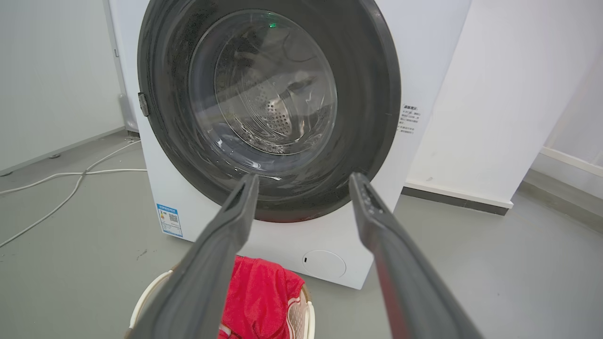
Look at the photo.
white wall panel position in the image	(490, 118)
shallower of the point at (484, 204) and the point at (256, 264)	The point at (256, 264).
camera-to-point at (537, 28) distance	74.4cm.
